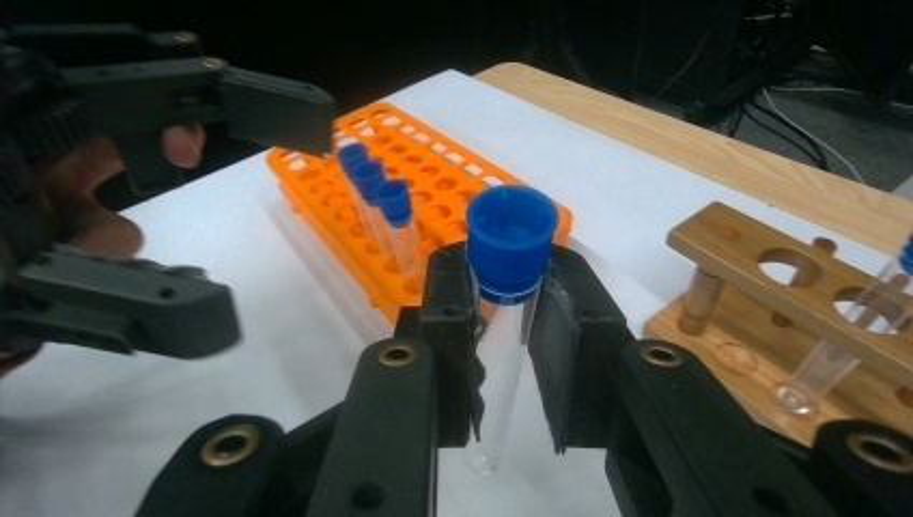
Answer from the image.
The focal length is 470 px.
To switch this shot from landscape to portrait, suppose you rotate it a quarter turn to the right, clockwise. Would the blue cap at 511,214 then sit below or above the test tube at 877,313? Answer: above
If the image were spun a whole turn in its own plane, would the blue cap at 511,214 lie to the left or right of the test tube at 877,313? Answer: left
